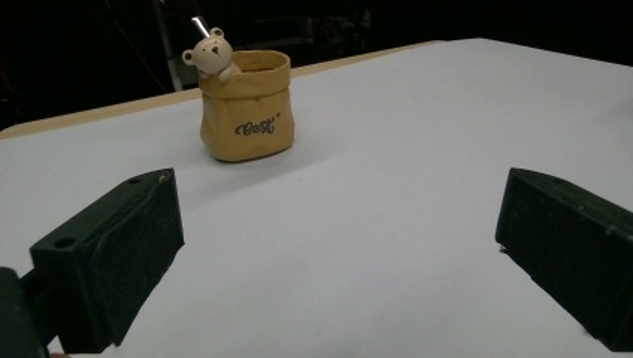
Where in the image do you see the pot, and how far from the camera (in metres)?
[247, 105], 0.255 metres

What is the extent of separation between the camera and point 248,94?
252 millimetres

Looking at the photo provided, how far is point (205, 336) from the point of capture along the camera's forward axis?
0.519 ft

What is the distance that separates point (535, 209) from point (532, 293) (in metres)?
0.127

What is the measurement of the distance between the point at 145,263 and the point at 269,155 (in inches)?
8.81

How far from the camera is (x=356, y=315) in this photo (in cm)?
16.7

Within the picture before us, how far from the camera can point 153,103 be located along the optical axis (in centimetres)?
40.6

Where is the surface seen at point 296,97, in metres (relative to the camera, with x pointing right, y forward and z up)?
(-0.025, 0.405, 0.102)

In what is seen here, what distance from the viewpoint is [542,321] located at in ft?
0.535

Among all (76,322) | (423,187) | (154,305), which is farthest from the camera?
(423,187)

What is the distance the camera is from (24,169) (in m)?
0.280

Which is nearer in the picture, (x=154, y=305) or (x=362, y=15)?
(x=154, y=305)

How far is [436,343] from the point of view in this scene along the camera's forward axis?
15.4 centimetres

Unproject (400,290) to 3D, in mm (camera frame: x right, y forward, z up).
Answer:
(47, 179, -62)

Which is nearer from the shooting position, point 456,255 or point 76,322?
point 76,322

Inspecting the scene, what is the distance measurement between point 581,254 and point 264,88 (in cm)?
22.7

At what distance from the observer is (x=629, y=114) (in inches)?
14.02
